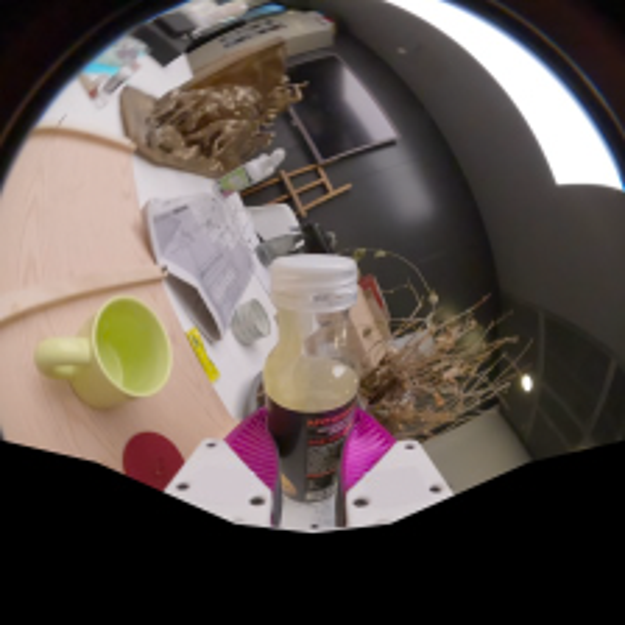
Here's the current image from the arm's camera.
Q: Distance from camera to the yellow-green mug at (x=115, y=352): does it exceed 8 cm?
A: Yes
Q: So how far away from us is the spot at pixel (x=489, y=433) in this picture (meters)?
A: 2.686
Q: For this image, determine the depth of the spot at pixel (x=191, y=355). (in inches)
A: 12.9
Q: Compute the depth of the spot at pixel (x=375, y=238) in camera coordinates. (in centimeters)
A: 229.5
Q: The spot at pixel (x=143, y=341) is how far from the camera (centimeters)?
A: 17.9
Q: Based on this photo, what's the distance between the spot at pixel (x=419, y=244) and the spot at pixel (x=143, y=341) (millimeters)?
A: 2540
